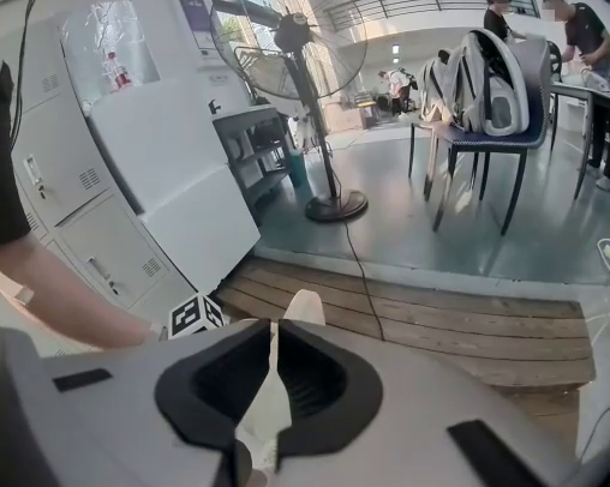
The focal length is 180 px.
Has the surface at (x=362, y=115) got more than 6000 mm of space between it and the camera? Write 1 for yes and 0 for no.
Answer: 0
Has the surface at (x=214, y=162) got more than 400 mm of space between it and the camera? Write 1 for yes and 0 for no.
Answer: 1
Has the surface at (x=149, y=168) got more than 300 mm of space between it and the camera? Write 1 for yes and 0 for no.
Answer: 1
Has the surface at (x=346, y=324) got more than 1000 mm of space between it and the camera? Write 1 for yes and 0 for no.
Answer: 0
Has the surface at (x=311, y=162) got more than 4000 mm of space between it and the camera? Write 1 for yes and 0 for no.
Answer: 0
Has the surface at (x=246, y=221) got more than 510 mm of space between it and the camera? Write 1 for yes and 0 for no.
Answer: 1
